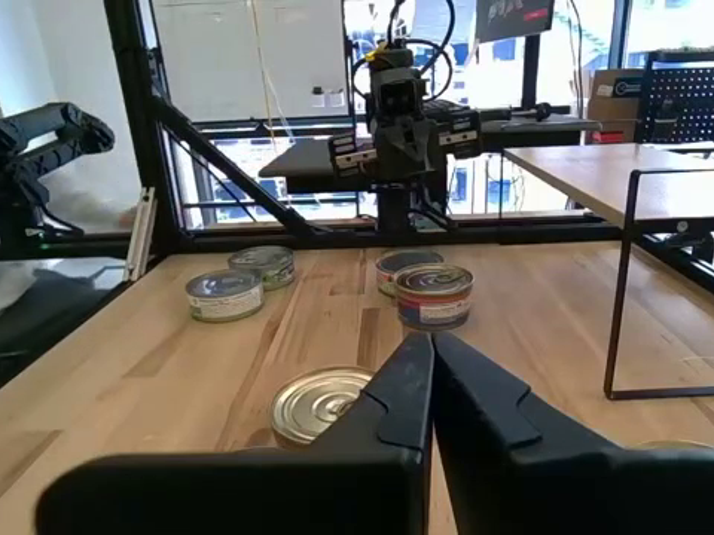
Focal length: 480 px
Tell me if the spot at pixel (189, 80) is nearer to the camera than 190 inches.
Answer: yes
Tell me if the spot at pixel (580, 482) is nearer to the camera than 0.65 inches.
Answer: no
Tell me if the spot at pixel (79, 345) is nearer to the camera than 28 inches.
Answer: yes
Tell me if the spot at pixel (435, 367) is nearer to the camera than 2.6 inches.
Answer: no
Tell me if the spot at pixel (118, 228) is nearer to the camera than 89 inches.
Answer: yes
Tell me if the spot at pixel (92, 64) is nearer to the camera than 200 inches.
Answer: yes
